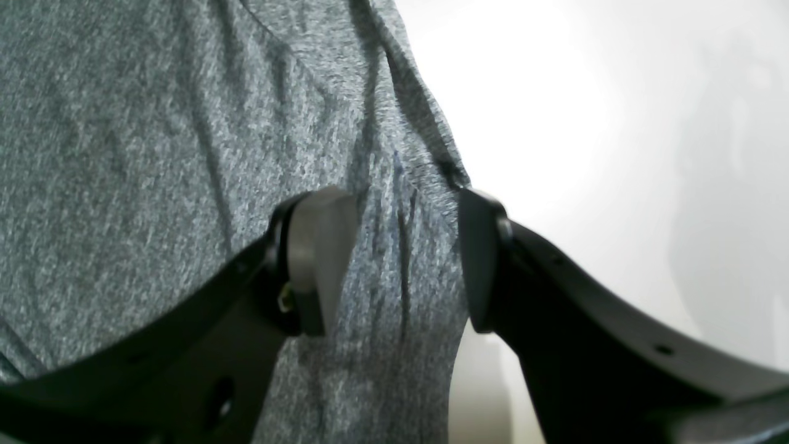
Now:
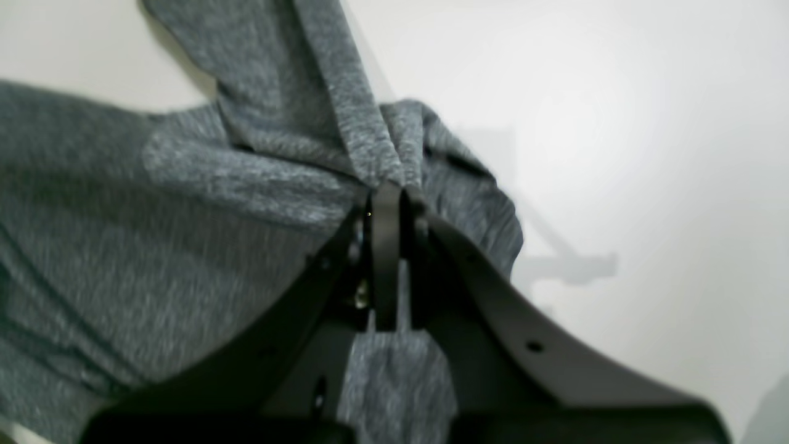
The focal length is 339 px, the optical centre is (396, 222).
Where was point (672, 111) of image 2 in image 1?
[609, 58]
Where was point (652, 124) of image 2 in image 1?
[592, 69]
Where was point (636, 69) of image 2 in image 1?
[575, 18]
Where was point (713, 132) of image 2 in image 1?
[647, 78]
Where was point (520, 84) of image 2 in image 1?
[467, 27]
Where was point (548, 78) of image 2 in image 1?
[494, 22]
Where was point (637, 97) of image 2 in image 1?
[577, 43]
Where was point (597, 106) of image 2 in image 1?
[541, 51]
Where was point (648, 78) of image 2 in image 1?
[586, 26]
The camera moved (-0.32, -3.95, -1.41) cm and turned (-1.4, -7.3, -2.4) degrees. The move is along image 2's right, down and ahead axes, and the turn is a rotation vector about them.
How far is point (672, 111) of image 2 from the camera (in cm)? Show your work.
Match in image 1: (609, 58)
Lens distortion: small
Corrected for the turn = (609, 58) rotated by (1.4, 7.3, 2.4) degrees = (686, 42)
Disparity in y = 42 - 111 = -69 px
Pixels from centre = 42 - 222 = -180 px
Depth = (focal length · move down - pixels from centre · move ahead) / disparity = (339 · (-3.95) - (-180) · (-1.41)) / (-69) = (-1339.05 - 253.8) / (-69) = -1592.85 / (-69) = 23.1 cm
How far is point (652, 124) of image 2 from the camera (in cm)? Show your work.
Match in image 1: (592, 69)
Lens distortion: small
Corrected for the turn = (592, 69) rotated by (1.4, 7.3, 2.4) degrees = (665, 55)
Disparity in y = 55 - 124 = -69 px
Pixels from centre = 55 - 222 = -167 px
Depth = (focal length · move down - pixels from centre · move ahead) / disparity = (339 · (-3.95) - (-167) · (-1.41)) / (-69) = (-1339.05 - 235.47) / (-69) = -1574.52 / (-69) = 22.8 cm
